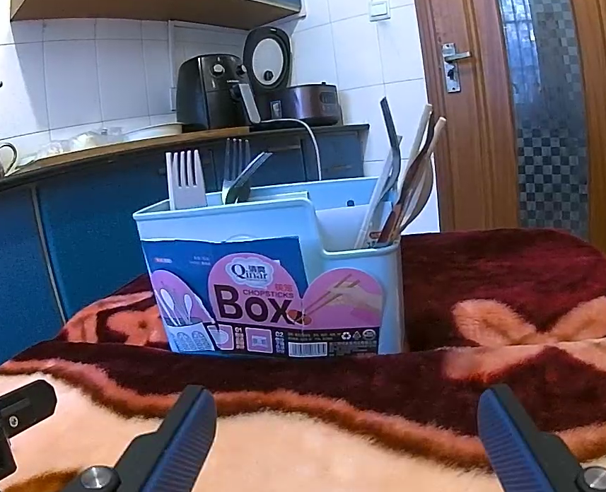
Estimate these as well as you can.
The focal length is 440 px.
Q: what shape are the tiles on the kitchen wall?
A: the wall tiles are rectangular.
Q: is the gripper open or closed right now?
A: it's open
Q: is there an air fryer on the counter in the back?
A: yes, there's a black one sitting on the counter.
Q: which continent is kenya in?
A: kenya is in africa.
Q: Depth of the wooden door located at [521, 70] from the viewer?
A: Around 1.233 m
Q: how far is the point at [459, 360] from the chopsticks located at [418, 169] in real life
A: Around 0.118 m
